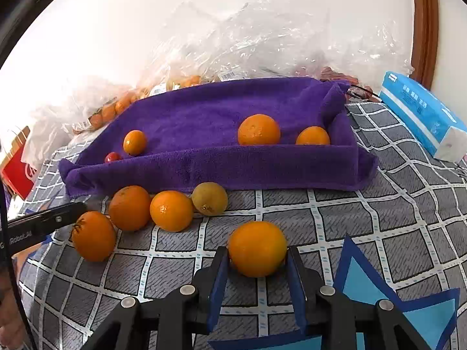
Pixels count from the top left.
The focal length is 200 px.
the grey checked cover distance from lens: 0.123 meters
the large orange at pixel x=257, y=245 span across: 0.034 meters
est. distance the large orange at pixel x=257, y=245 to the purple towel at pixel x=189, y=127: 0.211 meters
